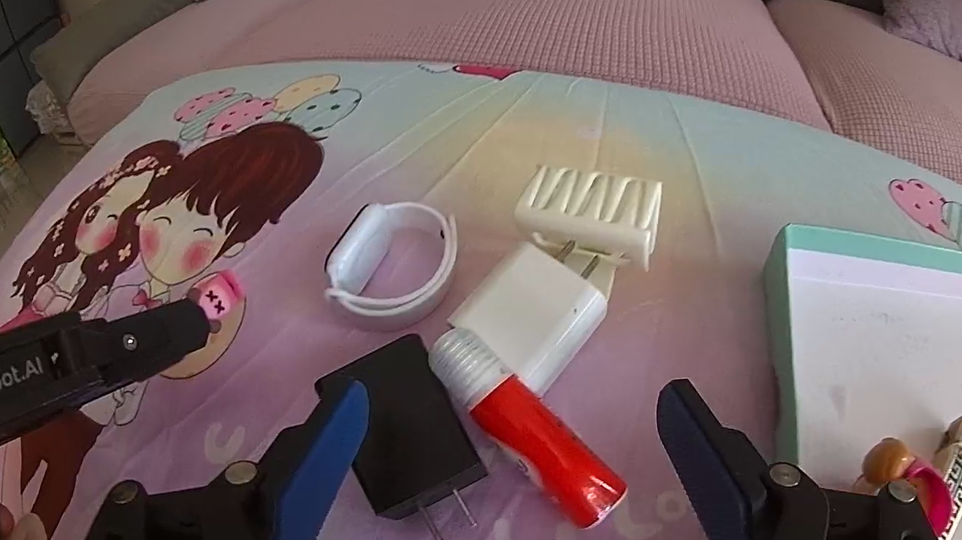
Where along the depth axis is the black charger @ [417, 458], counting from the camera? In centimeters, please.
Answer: 12.4 centimeters.
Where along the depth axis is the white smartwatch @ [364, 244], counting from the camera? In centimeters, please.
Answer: 17.3 centimeters.
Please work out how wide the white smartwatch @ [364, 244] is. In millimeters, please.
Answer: 51 millimeters.
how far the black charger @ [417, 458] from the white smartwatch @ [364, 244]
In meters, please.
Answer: 0.088 meters.
